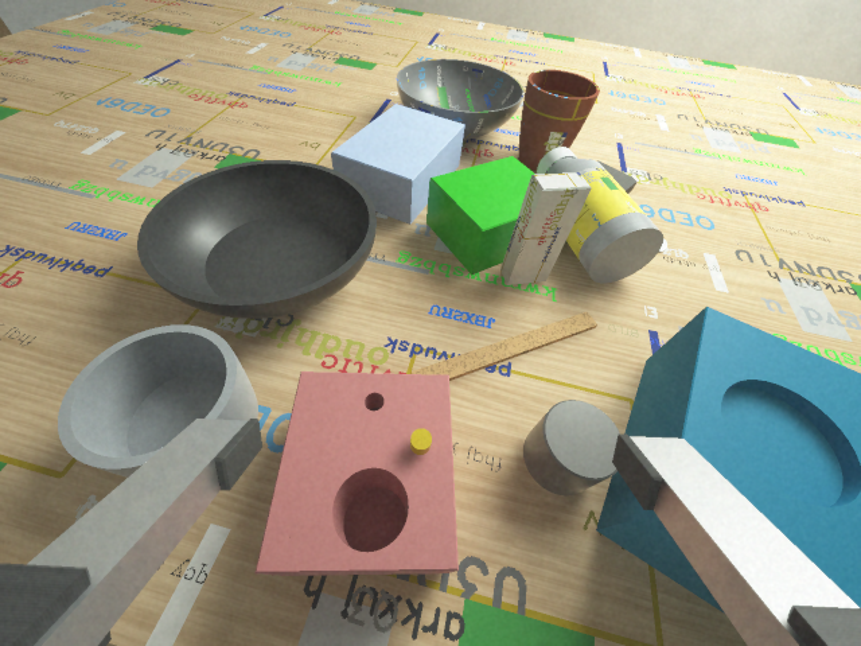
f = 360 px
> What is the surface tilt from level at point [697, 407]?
1°.
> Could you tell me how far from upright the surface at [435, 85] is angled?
40°.
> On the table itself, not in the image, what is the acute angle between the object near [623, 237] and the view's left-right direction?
77°.
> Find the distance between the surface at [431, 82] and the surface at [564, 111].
6.5 in.
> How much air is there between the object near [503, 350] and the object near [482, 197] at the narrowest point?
2.2 in.
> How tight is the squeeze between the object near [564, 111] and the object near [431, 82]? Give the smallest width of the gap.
0.3 in.
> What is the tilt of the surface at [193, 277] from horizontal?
45°.
